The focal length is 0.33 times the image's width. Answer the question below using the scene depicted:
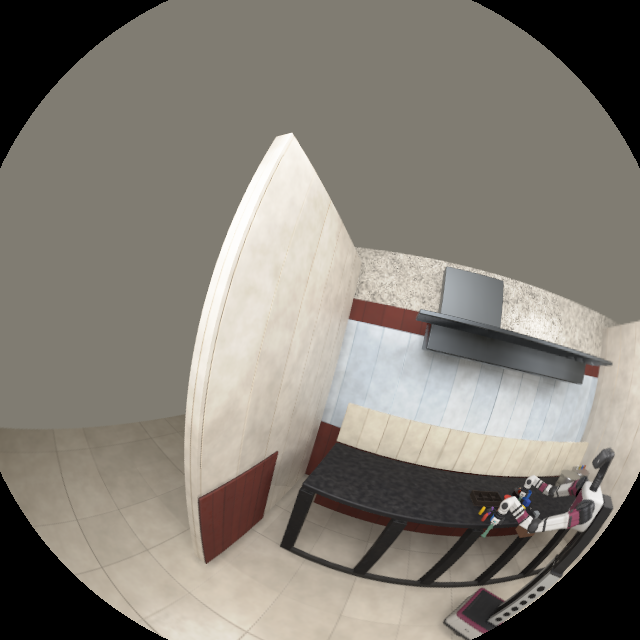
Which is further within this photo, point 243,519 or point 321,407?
point 321,407

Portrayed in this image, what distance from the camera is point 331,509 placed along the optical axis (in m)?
1.628

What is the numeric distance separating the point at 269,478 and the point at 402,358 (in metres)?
1.732

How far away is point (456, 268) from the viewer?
185.7 cm

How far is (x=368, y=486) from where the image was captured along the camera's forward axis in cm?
116.8

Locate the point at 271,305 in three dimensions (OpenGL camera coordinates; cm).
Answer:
(-24.0, 7.2, -103.5)

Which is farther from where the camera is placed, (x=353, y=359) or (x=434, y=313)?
(x=353, y=359)

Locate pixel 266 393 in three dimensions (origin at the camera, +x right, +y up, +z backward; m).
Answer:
(-0.306, -0.421, -1.148)

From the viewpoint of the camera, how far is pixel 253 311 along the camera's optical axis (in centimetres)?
91.8

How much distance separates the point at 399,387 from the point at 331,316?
108.7cm

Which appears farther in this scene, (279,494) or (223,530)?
(279,494)

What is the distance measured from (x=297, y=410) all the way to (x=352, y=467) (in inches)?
25.96

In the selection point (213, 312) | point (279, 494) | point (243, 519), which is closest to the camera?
point (213, 312)

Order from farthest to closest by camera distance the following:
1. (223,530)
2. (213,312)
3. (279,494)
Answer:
(279,494)
(223,530)
(213,312)

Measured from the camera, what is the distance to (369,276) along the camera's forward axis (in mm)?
2409

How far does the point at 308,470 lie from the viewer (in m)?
2.285

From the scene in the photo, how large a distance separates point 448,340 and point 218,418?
180.4 centimetres

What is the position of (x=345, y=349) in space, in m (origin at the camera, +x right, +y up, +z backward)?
(0.287, -0.332, -2.376)

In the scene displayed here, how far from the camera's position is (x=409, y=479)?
1.279m

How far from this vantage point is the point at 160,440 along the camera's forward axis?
1.865 meters

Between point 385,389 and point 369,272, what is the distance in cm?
134.0

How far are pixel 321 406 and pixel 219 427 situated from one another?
154.6 cm

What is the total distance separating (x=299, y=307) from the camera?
1304 millimetres
